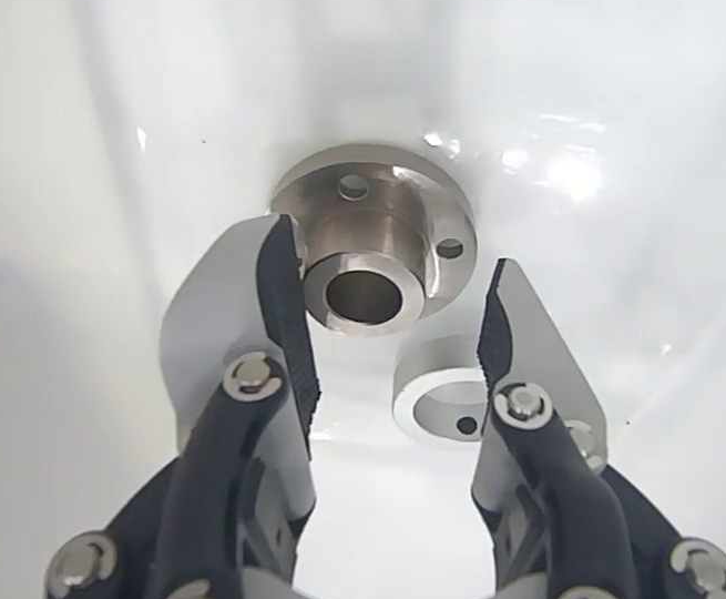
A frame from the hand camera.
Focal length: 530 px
<question>Of point (327,63) and point (3,307), which sits deeper in the scene?</question>
<answer>Comparing how far point (327,63) and point (3,307) are from the camera, the farther is point (3,307).</answer>
<question>Which is closer to the camera if you compare point (564,529) and point (81,412)?</question>
<answer>For point (564,529) versus point (81,412), closer to the camera is point (564,529).</answer>
<question>How far is point (421,521) from me, looking through this camera, in mm?</question>
<answer>Point (421,521) is at a depth of 276 mm.</answer>
<question>How far does point (19,396) lie from the point of view of this shot, in mm?</question>
<answer>The camera is separated from point (19,396) by 217 mm.</answer>
<question>How far is point (376,67) from where the picture was taken, in mm?</question>
<answer>From where the picture was taken, point (376,67) is about 113 mm away.</answer>
<question>Please give distance of point (81,412) from point (564,529). Measure in mm.</question>
<answer>distance from point (81,412) to point (564,529) is roughly 209 mm</answer>
